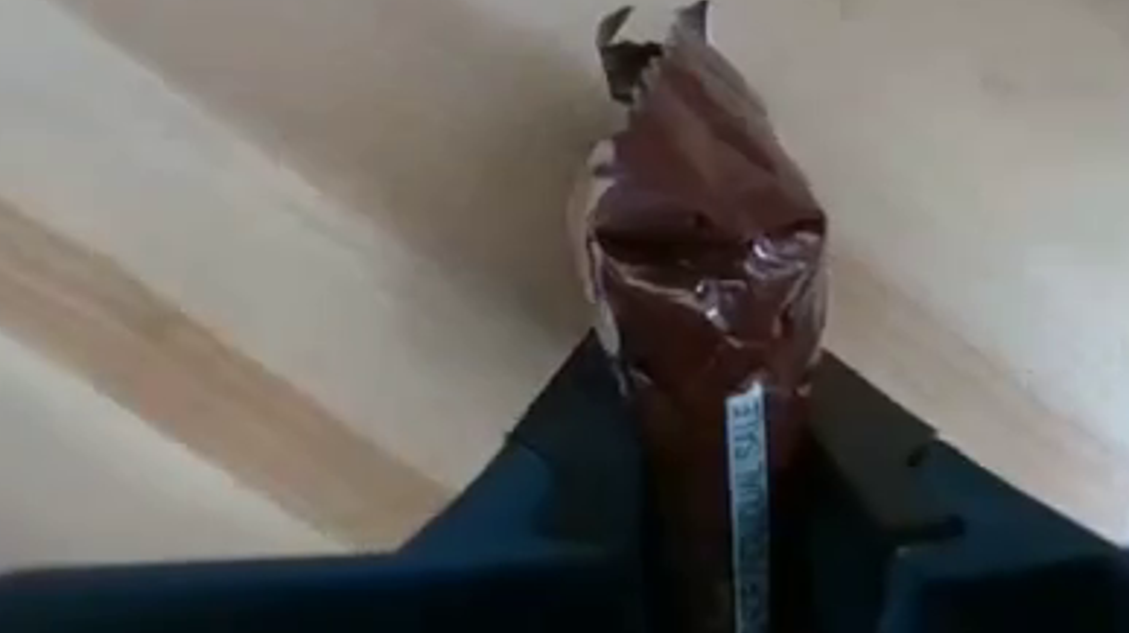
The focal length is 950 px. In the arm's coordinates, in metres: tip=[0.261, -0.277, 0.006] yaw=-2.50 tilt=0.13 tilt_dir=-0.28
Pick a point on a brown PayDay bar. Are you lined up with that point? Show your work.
Brown PayDay bar: at (701, 223)
Spot straight below the gripper: (715, 331)
Offset right in the image ≈ -0.001 m
Offset up in the image ≈ 0.025 m
Image right, in the arm's axes = (cos(yaw), sin(yaw)) = (cos(-2.50), sin(-2.50)) = (-0.801, -0.598)
Image up, in the arm's axes = (-sin(yaw), cos(yaw)) = (0.598, -0.801)
Move = offset right · image right + offset up · image up = -0.001 · (-0.801, -0.598) + 0.025 · (0.598, -0.801) = (0.016, -0.019) m
Goal = tip + move = (0.261, -0.277) + (0.016, -0.019) = (0.277, -0.296) m
Length of the move = √(0.016² + (-0.019)²) = 0.025 m
Lined up (within 0.02 m)? 0.025 ≥ 0.02, so no
